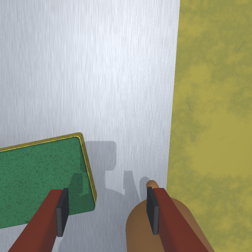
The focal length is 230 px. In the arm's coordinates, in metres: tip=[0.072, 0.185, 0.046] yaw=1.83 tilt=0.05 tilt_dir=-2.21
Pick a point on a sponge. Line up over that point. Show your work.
Sponge: at (27, 179)
Going straight down, the gripper lands at: (111, 140)
Error right in the picture: about -0.076 m
Error up in the picture: about -0.030 m
Picture right, in the arm's axes = (cos(yaw), sin(yaw)) = (cos(1.83), sin(1.83)) = (-0.256, 0.967)
Picture up, in the arm's axes = (-sin(yaw), cos(yaw)) = (-0.967, -0.256)
Move = error right * picture right + error up * picture up = -0.076 * (-0.256, 0.967) + (-0.030) * (-0.967, -0.256) = (0.048, -0.066) m
Goal = tip + move = (0.072, 0.185) + (0.048, -0.066) = (0.120, 0.119) m
Length of the move = sqrt(0.048^2 + (-0.066)^2) = 0.082 m
Lined up to begin with (within 0.02 m)? 0.082 >= 0.02, so no
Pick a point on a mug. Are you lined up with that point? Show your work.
Mug: at (143, 231)
Going straight down, the gripper lands at: (111, 140)
Error right in the picture: about 0.028 m
Error up in the picture: about -0.070 m
Picture right, in the arm's axes = (cos(yaw), sin(yaw)) = (cos(1.83), sin(1.83)) = (-0.256, 0.967)
Picture up, in the arm's axes = (-sin(yaw), cos(yaw)) = (-0.967, -0.256)
Move = error right * picture right + error up * picture up = 0.028 * (-0.256, 0.967) + (-0.070) * (-0.967, -0.256) = (0.061, 0.045) m
Goal = tip + move = (0.072, 0.185) + (0.061, 0.045) = (0.133, 0.230) m
Length of the move = sqrt(0.061^2 + 0.045^2) = 0.076 m
Lined up (within 0.02 m)? 0.076 >= 0.02, so no
